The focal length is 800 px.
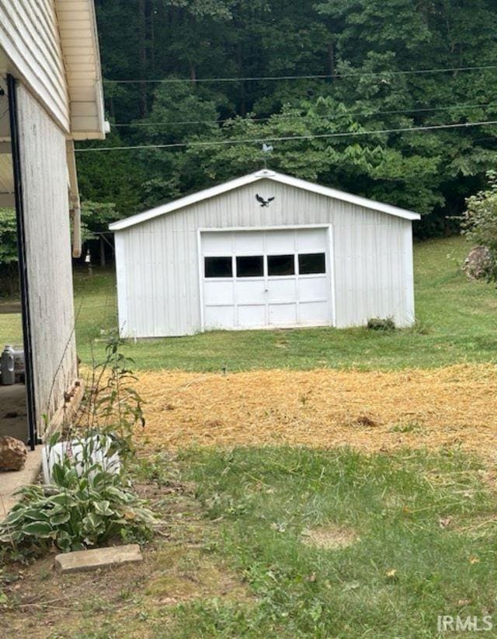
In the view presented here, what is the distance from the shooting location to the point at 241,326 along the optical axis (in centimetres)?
1652

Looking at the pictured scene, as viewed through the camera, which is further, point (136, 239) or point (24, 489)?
point (136, 239)

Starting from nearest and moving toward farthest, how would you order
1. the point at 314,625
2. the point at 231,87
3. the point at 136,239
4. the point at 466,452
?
1. the point at 314,625
2. the point at 466,452
3. the point at 136,239
4. the point at 231,87

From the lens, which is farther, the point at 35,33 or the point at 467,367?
the point at 467,367

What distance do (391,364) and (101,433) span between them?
6.50 m

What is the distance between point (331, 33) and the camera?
38.1m

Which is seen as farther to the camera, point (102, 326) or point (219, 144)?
point (219, 144)

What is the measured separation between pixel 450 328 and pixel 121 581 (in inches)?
520

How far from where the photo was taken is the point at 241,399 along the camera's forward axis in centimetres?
796

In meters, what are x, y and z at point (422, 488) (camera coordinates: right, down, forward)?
(1.01, 0.98, 4.64)

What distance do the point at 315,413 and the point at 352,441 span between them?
1146mm

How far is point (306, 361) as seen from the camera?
38.7 feet

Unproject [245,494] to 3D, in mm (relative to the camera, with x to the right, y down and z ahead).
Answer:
(-20, 1012, 4617)

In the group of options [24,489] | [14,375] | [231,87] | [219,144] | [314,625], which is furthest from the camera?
[231,87]

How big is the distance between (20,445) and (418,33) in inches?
1281

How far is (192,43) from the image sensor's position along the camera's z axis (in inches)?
1489

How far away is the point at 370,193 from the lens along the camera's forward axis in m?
32.2

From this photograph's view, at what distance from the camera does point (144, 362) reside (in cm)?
1223

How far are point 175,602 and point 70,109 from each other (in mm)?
7129

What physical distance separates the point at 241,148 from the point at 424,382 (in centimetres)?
2394

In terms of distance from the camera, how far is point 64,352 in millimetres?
6707

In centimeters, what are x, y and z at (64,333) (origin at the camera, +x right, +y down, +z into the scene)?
(-173, 14, 752)

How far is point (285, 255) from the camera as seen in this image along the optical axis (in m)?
16.7
